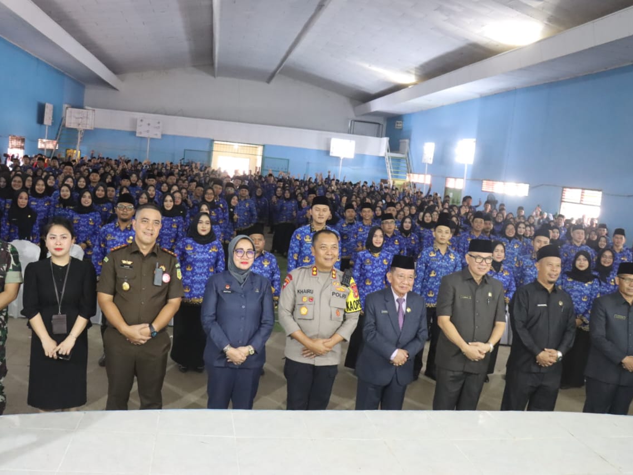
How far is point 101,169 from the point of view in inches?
502

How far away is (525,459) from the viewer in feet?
7.37

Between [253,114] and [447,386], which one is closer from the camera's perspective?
[447,386]

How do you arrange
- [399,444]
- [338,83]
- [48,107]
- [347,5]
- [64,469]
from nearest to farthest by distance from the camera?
1. [64,469]
2. [399,444]
3. [347,5]
4. [48,107]
5. [338,83]

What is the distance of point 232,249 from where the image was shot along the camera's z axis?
334cm

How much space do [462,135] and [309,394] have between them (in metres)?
16.6

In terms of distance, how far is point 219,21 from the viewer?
15.8 m

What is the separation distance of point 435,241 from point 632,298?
1.76m

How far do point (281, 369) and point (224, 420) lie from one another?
9.22 ft

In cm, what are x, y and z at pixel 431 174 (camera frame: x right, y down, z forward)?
(454, -250, 2111)

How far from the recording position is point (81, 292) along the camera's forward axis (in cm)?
317

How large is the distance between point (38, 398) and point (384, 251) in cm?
310

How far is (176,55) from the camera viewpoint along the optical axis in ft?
71.1

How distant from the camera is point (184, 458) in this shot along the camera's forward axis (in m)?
1.95

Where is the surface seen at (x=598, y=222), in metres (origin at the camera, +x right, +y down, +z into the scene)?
(6.19, -0.33, 11.86)

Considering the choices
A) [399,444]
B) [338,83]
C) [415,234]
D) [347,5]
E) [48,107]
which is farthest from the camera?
[338,83]

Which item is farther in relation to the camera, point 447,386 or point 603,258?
point 603,258

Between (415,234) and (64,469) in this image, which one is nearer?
(64,469)

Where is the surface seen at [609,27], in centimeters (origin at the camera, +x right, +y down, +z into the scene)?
(522, -373, 961)

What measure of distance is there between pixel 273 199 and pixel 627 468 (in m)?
12.2

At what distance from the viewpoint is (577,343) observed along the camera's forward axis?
537 cm

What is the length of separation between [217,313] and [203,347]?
4.78ft

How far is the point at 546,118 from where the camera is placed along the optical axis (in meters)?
14.1
